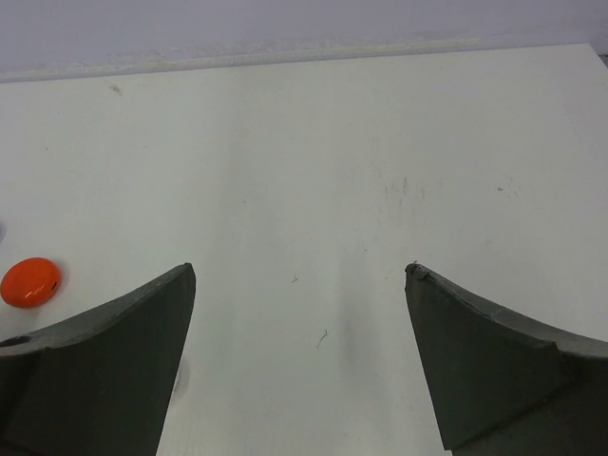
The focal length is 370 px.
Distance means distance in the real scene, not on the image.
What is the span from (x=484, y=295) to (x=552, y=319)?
0.172 feet

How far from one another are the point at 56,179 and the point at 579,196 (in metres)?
0.564

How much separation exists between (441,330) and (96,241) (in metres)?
0.365

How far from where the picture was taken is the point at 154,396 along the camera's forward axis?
0.109 m

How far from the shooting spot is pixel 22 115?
1.642ft

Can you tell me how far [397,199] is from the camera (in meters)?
0.374

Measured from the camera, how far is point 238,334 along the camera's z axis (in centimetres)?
30.9

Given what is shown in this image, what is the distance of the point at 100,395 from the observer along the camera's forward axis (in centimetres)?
8.0

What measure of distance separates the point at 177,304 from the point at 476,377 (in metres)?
0.095

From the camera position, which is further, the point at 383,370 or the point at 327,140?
the point at 327,140

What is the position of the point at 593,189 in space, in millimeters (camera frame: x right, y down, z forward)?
(286, -39, 362)

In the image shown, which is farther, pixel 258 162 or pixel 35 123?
pixel 35 123

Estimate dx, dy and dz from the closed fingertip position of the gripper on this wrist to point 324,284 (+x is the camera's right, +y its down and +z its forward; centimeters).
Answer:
(2.0, 3.2, 17.9)

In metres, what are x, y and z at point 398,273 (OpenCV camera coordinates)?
(0.084, 0.039, 0.329)

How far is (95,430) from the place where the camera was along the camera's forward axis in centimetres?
7.8

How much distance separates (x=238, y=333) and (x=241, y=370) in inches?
1.20

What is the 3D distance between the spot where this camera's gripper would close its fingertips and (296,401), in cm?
17.1

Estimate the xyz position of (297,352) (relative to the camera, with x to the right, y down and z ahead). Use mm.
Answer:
(-5, 99, 298)

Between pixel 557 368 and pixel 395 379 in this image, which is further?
pixel 395 379

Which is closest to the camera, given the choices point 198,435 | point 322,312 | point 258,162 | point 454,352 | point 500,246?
point 454,352

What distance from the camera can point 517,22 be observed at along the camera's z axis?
0.474 m

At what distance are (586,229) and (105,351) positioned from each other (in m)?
0.399

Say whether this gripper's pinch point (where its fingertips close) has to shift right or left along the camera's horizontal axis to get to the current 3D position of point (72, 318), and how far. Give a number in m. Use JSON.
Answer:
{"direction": "left", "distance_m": 0.055}

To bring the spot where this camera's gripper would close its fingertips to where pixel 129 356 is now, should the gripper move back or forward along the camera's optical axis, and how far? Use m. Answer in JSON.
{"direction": "back", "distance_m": 0.057}

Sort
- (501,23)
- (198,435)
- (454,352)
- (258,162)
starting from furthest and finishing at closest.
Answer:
1. (501,23)
2. (258,162)
3. (198,435)
4. (454,352)

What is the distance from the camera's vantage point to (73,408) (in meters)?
0.071

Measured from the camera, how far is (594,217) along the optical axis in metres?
0.345
